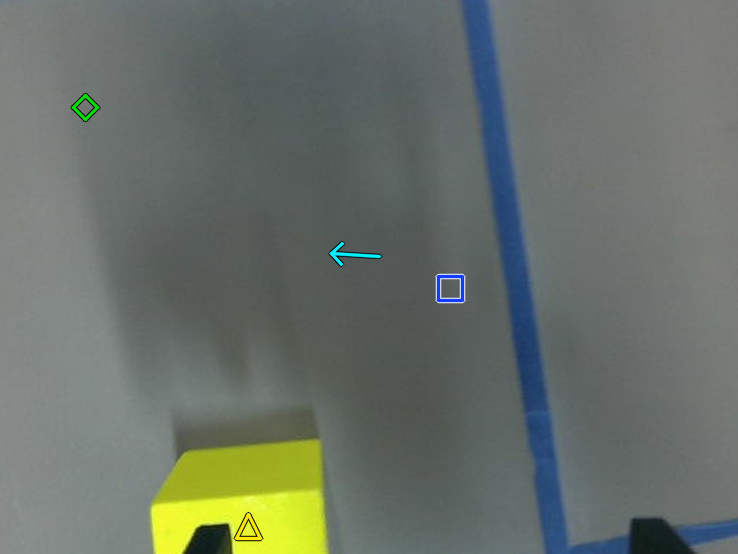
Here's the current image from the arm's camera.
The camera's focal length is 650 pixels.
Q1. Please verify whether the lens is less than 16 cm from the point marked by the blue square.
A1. no

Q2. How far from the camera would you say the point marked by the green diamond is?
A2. 23 cm

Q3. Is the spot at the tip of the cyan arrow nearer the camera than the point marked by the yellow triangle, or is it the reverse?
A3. the point marked by the yellow triangle

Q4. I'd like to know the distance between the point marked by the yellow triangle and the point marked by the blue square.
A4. 11 cm

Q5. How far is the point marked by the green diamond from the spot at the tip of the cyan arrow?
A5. 10 cm

